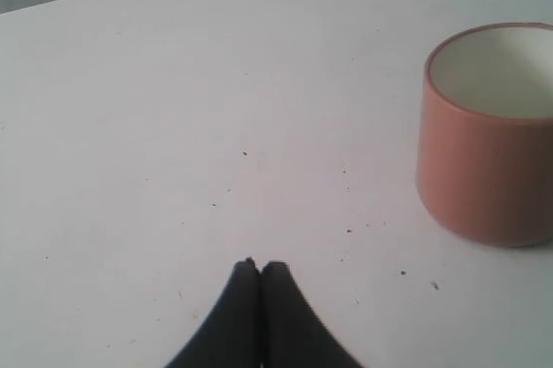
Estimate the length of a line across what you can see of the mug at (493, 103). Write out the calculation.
True size ≈ 11.3 cm
Opposite edges: (493, 25), (493, 245)
Size in the image = 245 - 25 = 220 px
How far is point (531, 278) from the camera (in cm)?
23.6
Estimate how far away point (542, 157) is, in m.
0.203
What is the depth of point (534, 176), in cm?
21.0
